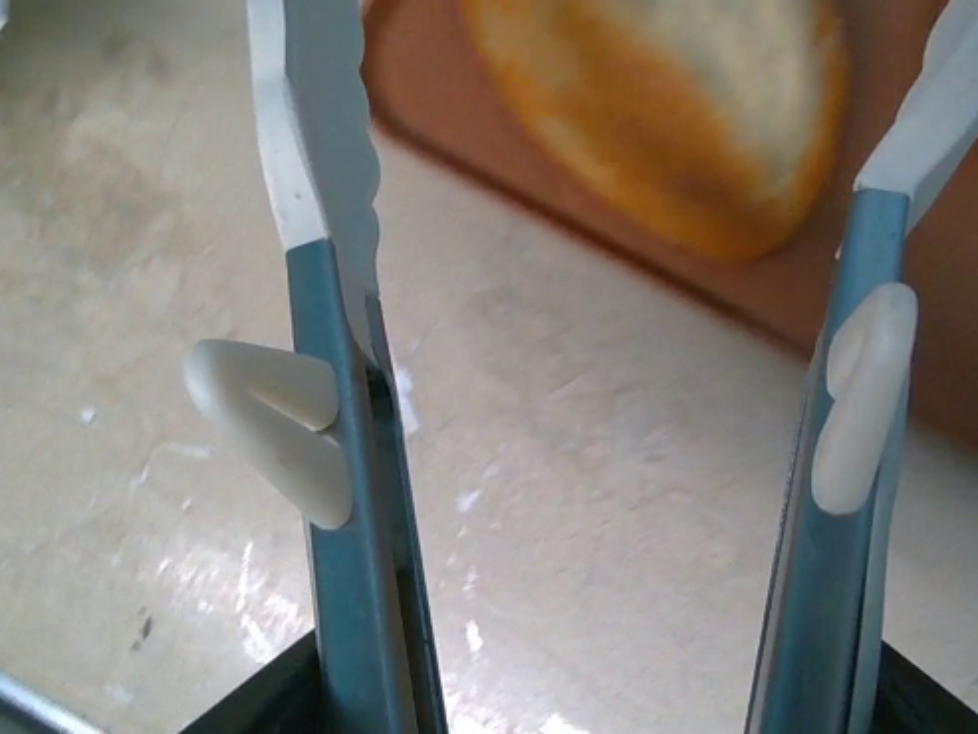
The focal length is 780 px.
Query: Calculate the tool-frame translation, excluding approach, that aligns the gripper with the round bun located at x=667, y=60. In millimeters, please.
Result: right 20 / up 58
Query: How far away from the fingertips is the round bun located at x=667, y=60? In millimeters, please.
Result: 158
